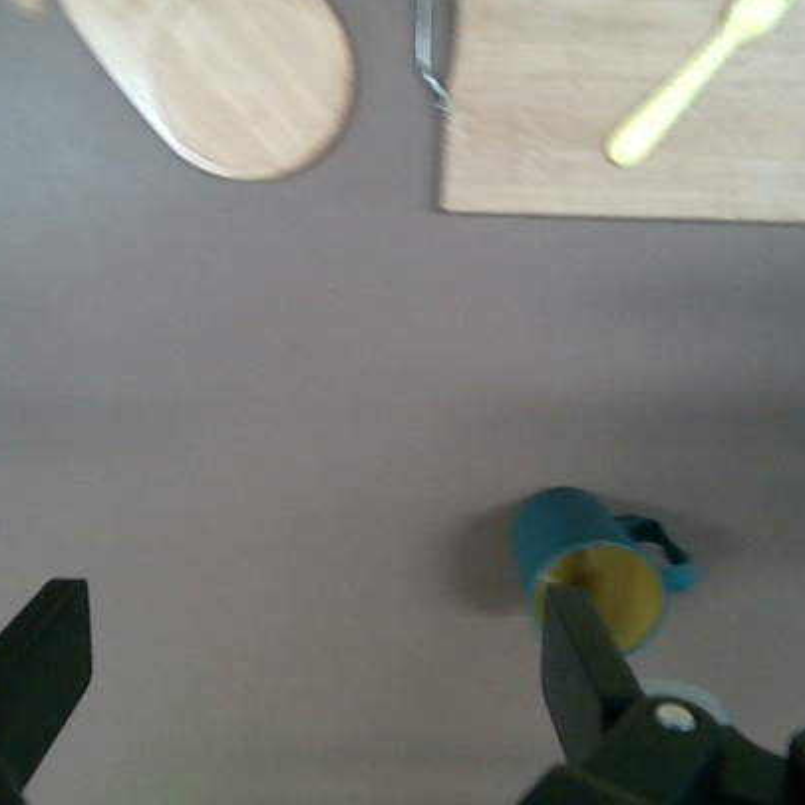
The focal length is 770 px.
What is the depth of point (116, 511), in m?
0.563
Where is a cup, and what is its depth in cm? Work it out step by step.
Location: (565, 535)
Edge pixels: (511, 533), (666, 599)
Apparent size = sqrt((666 - 511)^2 + (599 - 533)^2) = 168 px
Actual size: about 10.8 cm
Depth = focal length * actual size / apparent size = 770 * 10.8 / 168 = 49.5 cm
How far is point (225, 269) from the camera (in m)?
0.532
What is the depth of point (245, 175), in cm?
51.2
